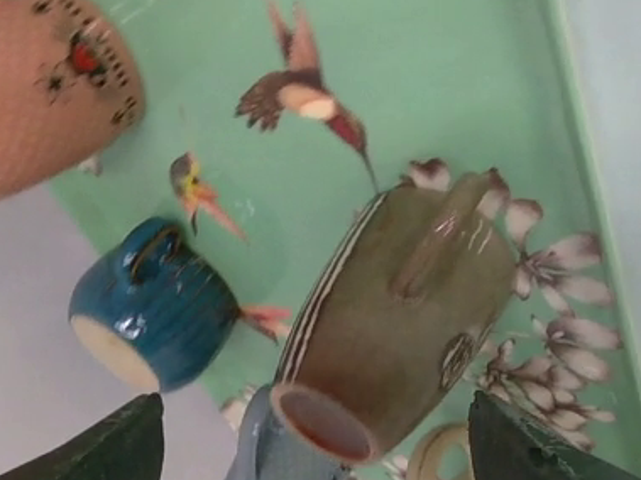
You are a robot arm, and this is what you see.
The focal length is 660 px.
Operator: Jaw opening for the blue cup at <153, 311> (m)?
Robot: roughly 0.085 m
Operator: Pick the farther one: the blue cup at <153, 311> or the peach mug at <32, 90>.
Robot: the blue cup
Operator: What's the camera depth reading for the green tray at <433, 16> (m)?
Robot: roughly 0.189 m
